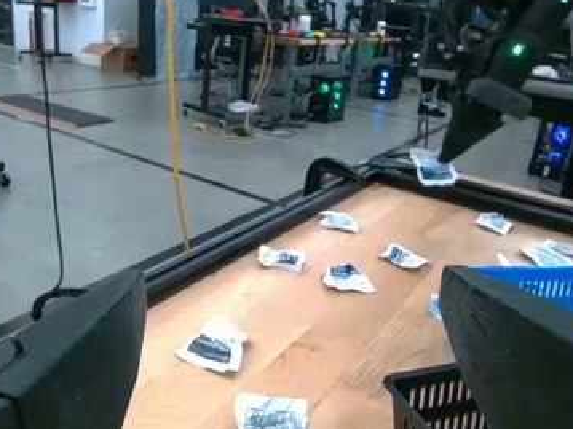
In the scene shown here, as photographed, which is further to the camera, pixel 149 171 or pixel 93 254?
pixel 149 171

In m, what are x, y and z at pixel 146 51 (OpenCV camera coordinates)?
(-1.345, -1.557, 4.789)

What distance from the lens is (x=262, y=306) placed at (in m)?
0.443

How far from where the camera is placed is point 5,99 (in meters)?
3.664

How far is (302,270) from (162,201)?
1995 mm

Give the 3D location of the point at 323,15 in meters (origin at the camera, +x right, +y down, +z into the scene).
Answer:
(0.284, -1.572, 4.044)

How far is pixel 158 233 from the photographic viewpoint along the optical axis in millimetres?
2110

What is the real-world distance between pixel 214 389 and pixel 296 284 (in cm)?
16.3

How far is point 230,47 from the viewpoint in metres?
4.101

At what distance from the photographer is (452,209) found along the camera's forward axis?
0.745 meters

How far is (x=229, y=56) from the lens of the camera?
414.2cm

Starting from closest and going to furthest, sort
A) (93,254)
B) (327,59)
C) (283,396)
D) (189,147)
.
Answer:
1. (283,396)
2. (93,254)
3. (189,147)
4. (327,59)

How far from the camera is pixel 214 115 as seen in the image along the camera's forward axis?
3.767 meters

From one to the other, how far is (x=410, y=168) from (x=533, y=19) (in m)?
0.403

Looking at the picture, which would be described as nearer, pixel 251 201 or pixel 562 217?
pixel 562 217

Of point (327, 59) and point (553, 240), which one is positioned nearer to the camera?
point (553, 240)

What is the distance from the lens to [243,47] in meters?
3.826

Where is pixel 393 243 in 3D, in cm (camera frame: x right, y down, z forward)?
(12.1, 3.2, 60.8)

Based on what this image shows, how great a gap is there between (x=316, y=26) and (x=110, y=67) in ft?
6.909

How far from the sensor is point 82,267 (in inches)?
70.33

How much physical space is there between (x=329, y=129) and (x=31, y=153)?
214.1cm

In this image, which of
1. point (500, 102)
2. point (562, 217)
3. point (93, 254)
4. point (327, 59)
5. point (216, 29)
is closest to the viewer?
point (500, 102)

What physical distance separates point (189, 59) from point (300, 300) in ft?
14.387
